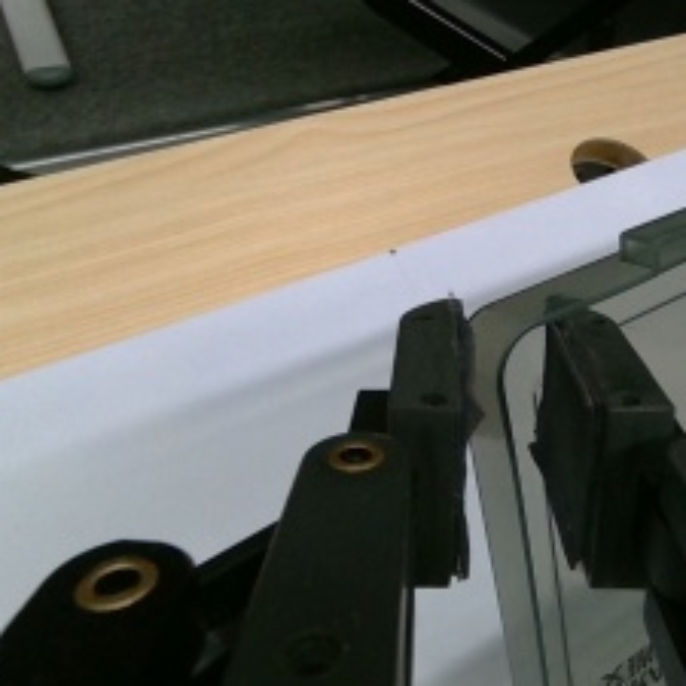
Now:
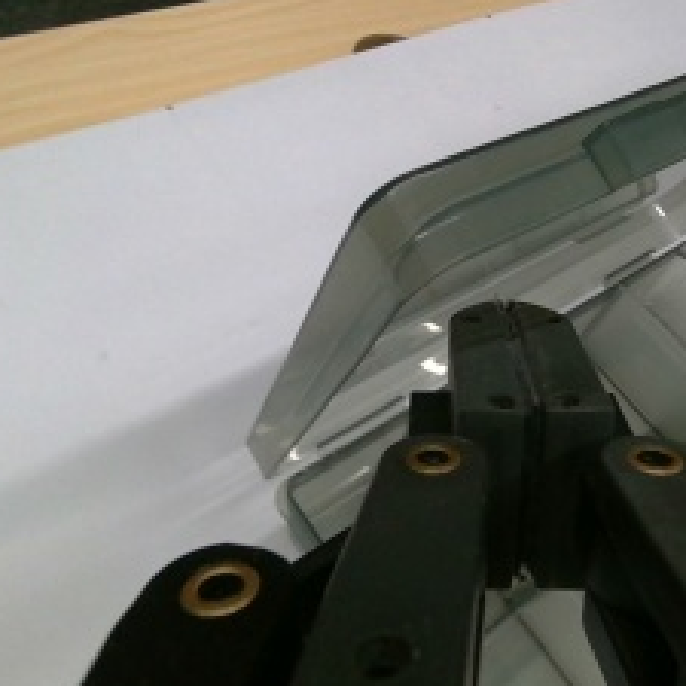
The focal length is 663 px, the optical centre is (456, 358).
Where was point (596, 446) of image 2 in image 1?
on the gripper
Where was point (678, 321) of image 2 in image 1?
out of view
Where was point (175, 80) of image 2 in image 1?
[384, 197]
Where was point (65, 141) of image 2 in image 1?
[284, 297]
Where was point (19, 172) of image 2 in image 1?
[236, 339]
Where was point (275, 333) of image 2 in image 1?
hidden
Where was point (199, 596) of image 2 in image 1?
on the gripper
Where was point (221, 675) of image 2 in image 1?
on the gripper
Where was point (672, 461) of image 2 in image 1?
on the gripper
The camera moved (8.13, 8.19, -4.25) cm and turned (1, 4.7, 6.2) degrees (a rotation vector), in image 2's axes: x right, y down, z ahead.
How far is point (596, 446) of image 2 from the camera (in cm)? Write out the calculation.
Match in image 1: it moves with the camera, so can't triangulate
Depth by eye ≈ 8.0 cm
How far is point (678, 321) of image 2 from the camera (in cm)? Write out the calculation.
Match in image 1: out of view, so can't triangulate
Depth by eye ≈ 26.3 cm
